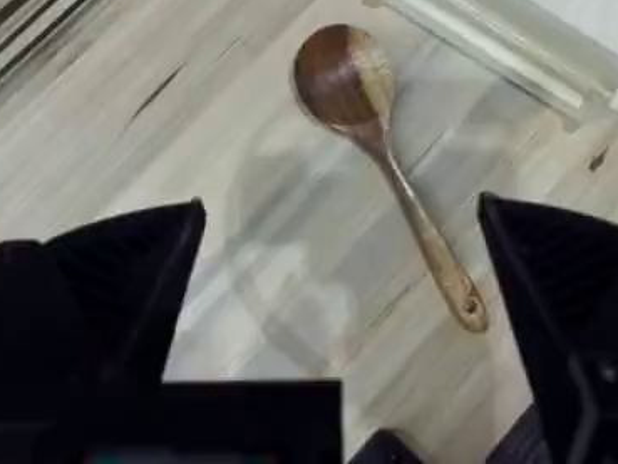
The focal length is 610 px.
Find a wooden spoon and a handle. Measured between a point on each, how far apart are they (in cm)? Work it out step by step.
Wooden spoon: pixel (345, 87), depth ≈ 43.9 cm
Handle: pixel (453, 280), depth ≈ 43.5 cm
Offset in the image plane ≈ 15.7 cm
Depth offset = 43.9 - 43.5 = 0.4 cm
Straight-line distance = √(offset in the image plane² + depth offset²) = √(15.7² + 0.4²) = 15.7 cm
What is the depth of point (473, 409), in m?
0.435
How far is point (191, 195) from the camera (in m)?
0.437
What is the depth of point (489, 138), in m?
0.459
